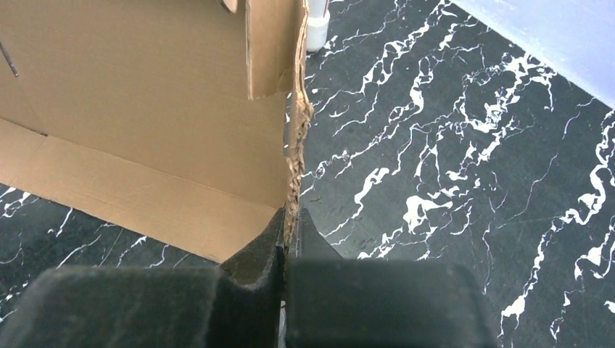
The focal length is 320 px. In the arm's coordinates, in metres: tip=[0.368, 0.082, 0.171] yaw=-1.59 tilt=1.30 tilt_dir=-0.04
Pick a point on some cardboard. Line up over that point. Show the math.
Cardboard: at (141, 141)
Spot straight below the gripper: (283, 266)
Error right in the image ≈ -0.123 m
Error up in the image ≈ 0.092 m
Image right, in the arm's axes = (cos(yaw), sin(yaw)) = (cos(-1.59), sin(-1.59)) = (-0.019, -1.000)
Image up, in the arm's axes = (-sin(yaw), cos(yaw)) = (1.000, -0.019)
Move = error right × image right + error up × image up = -0.123 × (-0.019, -1.000) + 0.092 × (1.000, -0.019) = (0.094, 0.121) m
New position = tip + move = (0.368, 0.082) + (0.094, 0.121) = (0.462, 0.203) m
Length of the move = √(0.094² + 0.121²) = 0.153 m
Lined up before moving (within 0.02 m)? 0.153 ≥ 0.02, so no
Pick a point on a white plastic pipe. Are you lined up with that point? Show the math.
White plastic pipe: at (319, 16)
Spot straight below the gripper: (283, 266)
Error right in the image ≈ 0.030 m
Error up in the image ≈ 0.247 m
Image right, in the arm's axes = (cos(yaw), sin(yaw)) = (cos(-1.59), sin(-1.59)) = (-0.019, -1.000)
Image up, in the arm's axes = (-sin(yaw), cos(yaw)) = (1.000, -0.019)
Move = error right × image right + error up × image up = 0.030 × (-0.019, -1.000) + 0.247 × (1.000, -0.019) = (0.246, -0.035) m
New position = tip + move = (0.368, 0.082) + (0.246, -0.035) = (0.614, 0.047) m
Length of the move = √(0.246² + (-0.035)²) = 0.248 m
Lined up (within 0.02 m)? 0.248 ≥ 0.02, so no
